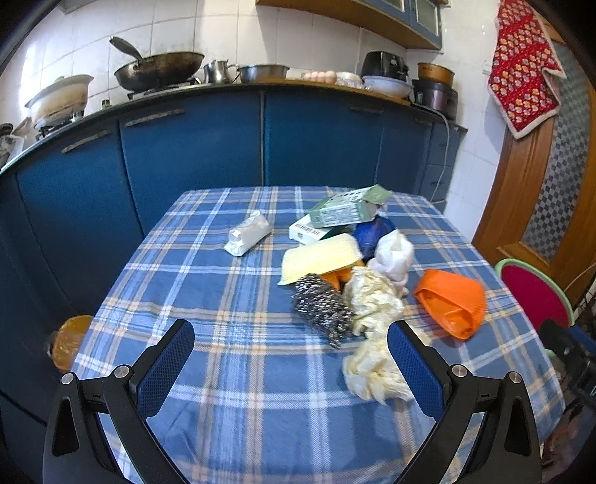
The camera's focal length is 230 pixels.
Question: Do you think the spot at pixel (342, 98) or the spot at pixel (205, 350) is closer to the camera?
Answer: the spot at pixel (205, 350)

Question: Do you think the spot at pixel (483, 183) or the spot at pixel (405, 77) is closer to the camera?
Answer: the spot at pixel (405, 77)

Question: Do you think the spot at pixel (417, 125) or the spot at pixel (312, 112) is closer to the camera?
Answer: the spot at pixel (312, 112)

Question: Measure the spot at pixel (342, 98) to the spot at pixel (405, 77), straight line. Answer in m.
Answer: 0.530 m

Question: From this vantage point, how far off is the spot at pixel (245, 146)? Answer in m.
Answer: 0.582 m

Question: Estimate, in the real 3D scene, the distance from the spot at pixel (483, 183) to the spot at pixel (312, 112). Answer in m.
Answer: 1.157 m

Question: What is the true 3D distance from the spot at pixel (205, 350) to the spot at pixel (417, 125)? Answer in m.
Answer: 1.096 m

